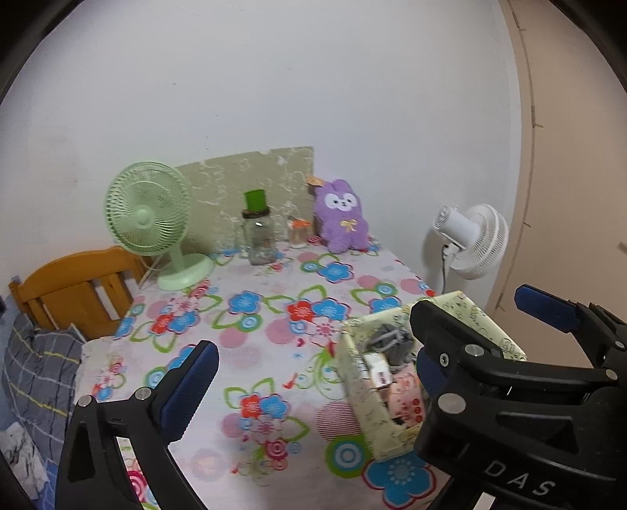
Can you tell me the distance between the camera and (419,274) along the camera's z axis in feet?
3.188

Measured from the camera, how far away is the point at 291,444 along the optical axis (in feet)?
0.769

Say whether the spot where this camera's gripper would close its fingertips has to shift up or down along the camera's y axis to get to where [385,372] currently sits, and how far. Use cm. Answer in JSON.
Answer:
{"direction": "down", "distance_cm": 6.7}

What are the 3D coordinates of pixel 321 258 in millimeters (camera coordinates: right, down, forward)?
(13, -40, 627)

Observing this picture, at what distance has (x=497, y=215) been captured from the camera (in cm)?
62.8

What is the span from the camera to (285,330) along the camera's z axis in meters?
0.408

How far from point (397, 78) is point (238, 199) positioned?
2.123 ft

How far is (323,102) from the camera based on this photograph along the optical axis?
1.855 feet

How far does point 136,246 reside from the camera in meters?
0.423

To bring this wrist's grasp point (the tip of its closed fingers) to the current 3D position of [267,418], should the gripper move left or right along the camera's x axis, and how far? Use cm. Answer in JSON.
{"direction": "left", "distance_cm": 6.2}

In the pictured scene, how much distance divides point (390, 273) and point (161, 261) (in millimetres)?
675

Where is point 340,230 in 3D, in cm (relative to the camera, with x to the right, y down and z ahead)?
(6.4, -11.3, 62.5)

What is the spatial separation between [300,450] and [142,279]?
2.282 ft

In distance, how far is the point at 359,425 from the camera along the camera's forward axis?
23.4 cm

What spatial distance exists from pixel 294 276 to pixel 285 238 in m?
0.228

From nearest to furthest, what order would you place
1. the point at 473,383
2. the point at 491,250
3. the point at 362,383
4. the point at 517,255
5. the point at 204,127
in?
the point at 473,383
the point at 362,383
the point at 204,127
the point at 491,250
the point at 517,255

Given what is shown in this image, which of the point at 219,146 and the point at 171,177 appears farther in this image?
the point at 219,146

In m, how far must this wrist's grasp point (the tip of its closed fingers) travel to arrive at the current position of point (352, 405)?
0.180

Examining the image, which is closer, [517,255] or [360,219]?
[360,219]

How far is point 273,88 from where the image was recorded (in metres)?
0.513

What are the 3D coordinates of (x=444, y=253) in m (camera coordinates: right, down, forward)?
(0.447, -0.073, 0.752)

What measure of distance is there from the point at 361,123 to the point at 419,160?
0.252m

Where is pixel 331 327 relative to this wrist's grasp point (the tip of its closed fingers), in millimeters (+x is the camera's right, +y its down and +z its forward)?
(26, 57, 278)

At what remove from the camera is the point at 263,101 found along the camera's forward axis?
20.70 inches

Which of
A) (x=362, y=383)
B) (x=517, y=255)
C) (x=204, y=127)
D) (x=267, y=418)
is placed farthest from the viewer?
(x=517, y=255)

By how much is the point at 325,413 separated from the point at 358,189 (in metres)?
0.651

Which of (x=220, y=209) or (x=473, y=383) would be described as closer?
(x=473, y=383)
